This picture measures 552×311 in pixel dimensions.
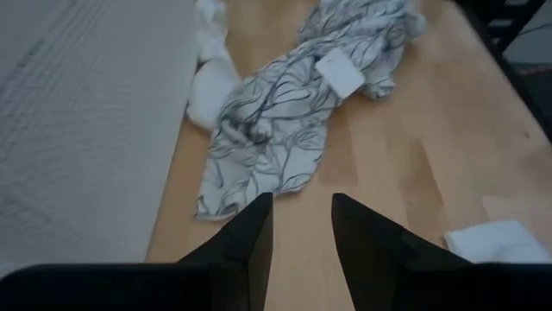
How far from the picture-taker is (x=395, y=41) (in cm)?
39.2

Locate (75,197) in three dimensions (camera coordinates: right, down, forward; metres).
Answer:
(-0.104, 0.020, 0.142)

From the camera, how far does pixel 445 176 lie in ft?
1.011

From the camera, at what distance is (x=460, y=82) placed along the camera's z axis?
1.306 feet

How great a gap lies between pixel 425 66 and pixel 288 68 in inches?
9.39

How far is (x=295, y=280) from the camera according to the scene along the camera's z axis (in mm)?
244

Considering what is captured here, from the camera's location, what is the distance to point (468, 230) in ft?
0.874

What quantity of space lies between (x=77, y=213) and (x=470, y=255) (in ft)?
0.975

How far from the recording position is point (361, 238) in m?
0.077

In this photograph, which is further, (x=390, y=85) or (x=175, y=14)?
(x=390, y=85)

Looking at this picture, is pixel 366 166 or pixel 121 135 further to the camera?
pixel 366 166

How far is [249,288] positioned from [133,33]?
0.201 m

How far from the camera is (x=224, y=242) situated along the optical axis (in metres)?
0.067

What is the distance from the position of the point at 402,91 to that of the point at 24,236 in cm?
40.6

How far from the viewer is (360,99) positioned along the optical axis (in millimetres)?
371

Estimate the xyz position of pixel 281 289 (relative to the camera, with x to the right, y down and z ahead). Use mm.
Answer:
(3, 113, 239)

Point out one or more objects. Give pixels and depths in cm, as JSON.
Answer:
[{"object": "leaf-print garment", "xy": [285, 112], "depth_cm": 29.5}]

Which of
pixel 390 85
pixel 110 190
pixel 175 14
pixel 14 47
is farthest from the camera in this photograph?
pixel 390 85
